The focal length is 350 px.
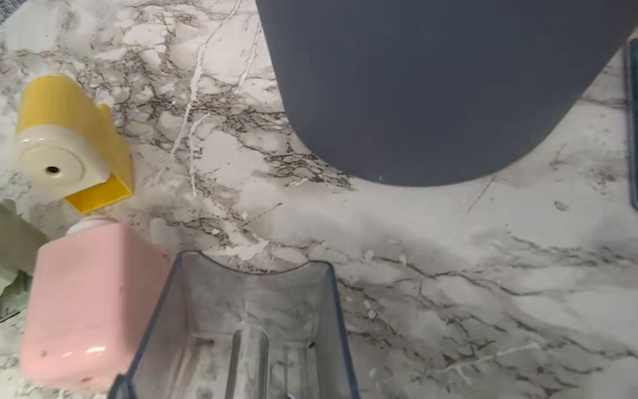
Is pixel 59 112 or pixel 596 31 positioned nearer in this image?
pixel 596 31

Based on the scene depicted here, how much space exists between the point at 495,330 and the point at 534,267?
4.1 centimetres

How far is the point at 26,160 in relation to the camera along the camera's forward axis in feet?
0.609

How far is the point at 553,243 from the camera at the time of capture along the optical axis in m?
0.224

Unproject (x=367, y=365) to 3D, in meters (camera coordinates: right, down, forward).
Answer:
(0.024, 0.083, 0.194)

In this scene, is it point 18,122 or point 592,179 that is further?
point 592,179

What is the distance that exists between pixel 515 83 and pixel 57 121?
0.244 m

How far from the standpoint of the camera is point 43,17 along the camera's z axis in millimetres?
417

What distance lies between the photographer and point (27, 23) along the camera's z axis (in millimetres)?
416

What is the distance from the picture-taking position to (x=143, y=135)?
0.293 metres

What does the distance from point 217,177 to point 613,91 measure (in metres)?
0.261

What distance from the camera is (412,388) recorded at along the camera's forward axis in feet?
0.617

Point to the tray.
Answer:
(244, 373)

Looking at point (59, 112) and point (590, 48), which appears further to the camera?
point (59, 112)

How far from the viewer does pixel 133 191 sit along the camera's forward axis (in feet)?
0.863

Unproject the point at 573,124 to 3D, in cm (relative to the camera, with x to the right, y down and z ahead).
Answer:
(15.2, -4.2, 26.2)

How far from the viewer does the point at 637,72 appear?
266mm

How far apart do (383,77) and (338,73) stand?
0.070 ft
